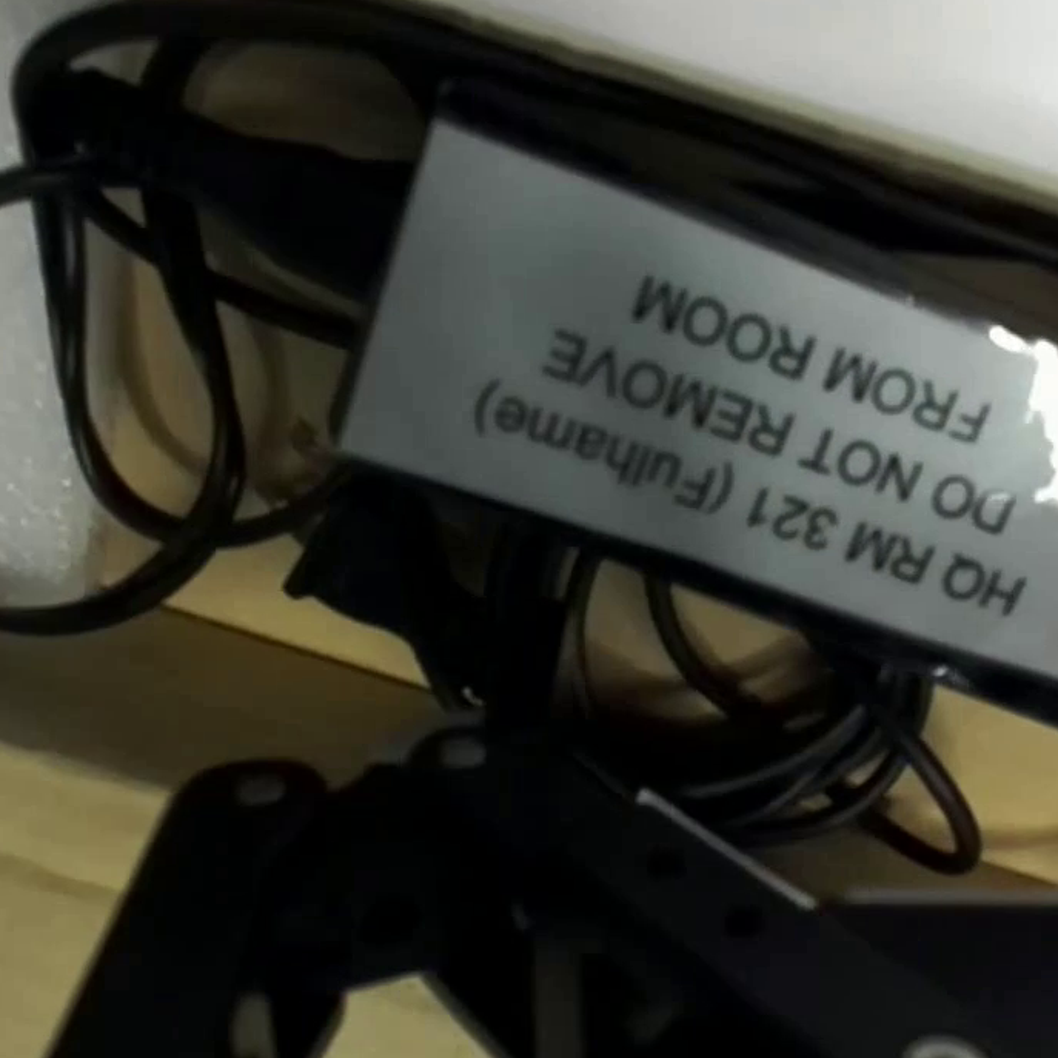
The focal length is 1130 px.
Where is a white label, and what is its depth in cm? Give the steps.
Pixel: (642, 381)
Endpoints: (741, 578), (841, 278)
Apparent size = sqrt((841 - 741)^2 + (578 - 278)^2) = 316 px
Physical size ≈ 3.8 cm
Distance from the camera = focal length * physical size / apparent size = 1130 * 3.8 / 316 = 13.6 cm
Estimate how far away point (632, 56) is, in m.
0.16
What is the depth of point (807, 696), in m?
0.20
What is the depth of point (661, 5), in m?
0.15
